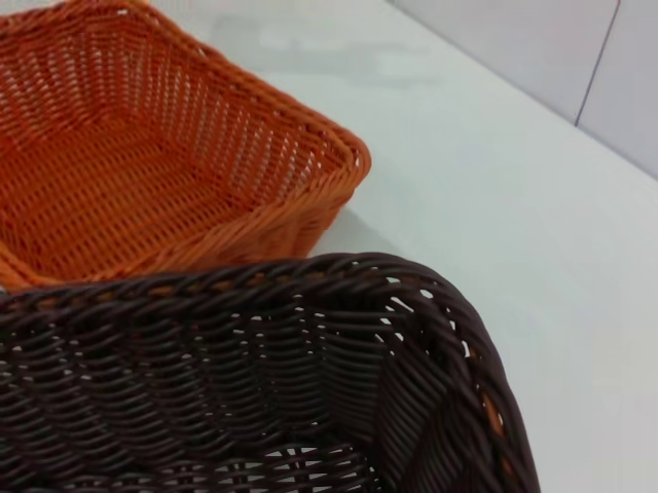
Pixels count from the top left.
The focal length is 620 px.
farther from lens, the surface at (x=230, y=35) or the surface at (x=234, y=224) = The surface at (x=230, y=35).
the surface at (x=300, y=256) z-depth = 383 mm.
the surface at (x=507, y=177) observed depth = 509 mm.
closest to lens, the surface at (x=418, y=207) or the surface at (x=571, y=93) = The surface at (x=418, y=207).
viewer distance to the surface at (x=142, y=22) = 484 mm.
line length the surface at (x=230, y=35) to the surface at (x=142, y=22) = 203 mm.
